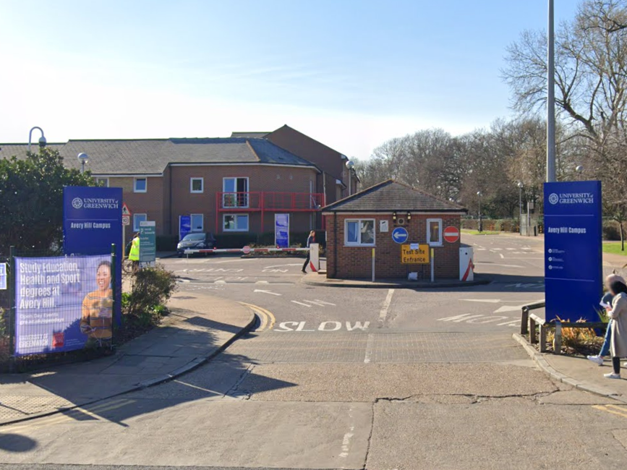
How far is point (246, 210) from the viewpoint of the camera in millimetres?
44056

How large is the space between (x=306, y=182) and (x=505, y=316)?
3336 cm

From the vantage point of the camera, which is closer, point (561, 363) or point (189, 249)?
point (561, 363)

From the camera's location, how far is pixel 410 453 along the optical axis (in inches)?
233

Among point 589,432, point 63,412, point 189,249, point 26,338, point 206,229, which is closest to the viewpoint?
point 589,432

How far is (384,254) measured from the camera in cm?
2294

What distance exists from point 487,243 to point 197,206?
77.2 feet

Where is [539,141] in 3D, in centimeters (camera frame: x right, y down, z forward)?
(2096, -867, 5683)

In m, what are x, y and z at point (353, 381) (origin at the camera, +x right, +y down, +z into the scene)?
(0.58, 2.12, 8.91)

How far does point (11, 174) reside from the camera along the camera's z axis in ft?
41.3

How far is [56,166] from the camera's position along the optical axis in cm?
1330

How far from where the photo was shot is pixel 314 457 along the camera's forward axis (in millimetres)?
5891

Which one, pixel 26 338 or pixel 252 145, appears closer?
pixel 26 338

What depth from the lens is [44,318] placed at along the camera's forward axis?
954cm

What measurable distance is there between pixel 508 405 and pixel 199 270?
22.0 meters

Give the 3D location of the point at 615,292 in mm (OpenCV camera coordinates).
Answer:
(4273, 813, 8664)

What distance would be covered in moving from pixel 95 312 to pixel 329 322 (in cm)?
612

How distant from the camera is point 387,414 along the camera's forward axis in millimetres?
7245

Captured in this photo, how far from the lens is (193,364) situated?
10116mm

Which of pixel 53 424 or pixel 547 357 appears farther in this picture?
pixel 547 357

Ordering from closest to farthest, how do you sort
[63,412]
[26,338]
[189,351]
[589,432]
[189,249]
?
[589,432] < [63,412] < [26,338] < [189,351] < [189,249]

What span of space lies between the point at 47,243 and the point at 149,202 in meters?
31.5

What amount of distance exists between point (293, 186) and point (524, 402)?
130ft
